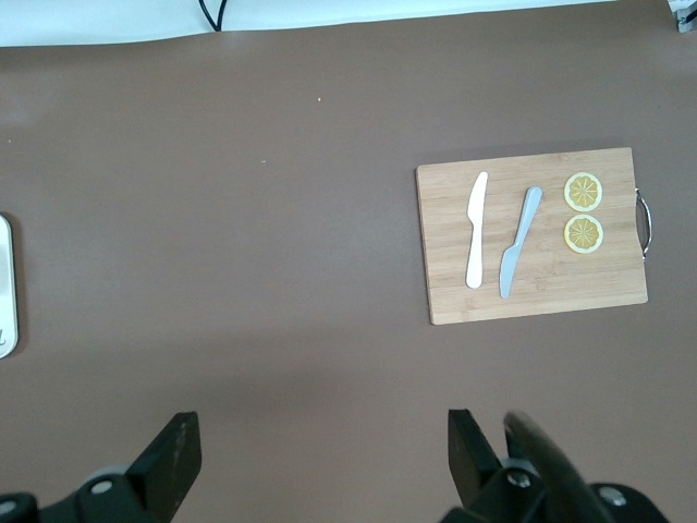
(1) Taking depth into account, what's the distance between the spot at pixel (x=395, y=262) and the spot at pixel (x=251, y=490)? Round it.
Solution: The segment joining the spot at pixel (x=395, y=262) and the spot at pixel (x=251, y=490) has a length of 41cm.
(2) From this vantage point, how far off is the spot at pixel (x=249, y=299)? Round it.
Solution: In camera coordinates, the spot at pixel (x=249, y=299) has a depth of 63cm.
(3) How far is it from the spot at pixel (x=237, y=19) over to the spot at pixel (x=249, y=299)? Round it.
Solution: The spot at pixel (x=249, y=299) lies at a distance from the spot at pixel (x=237, y=19) of about 43cm.
